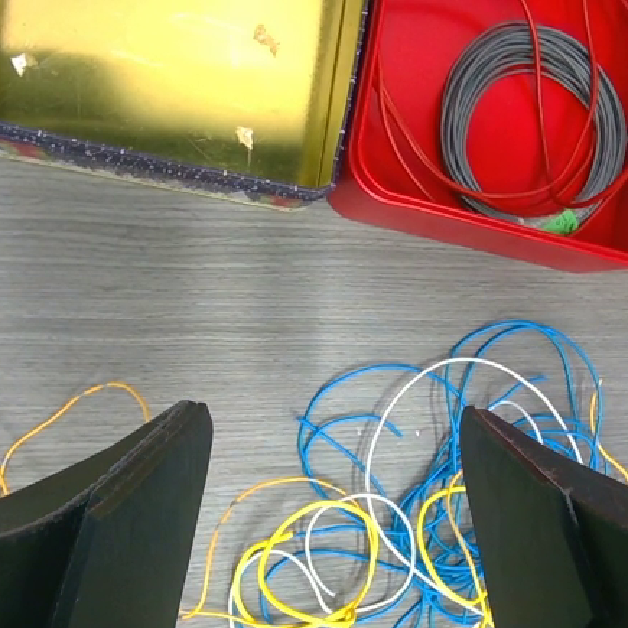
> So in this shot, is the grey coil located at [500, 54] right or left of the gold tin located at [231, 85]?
right
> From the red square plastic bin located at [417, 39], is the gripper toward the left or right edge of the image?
left
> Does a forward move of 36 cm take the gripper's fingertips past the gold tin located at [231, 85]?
yes
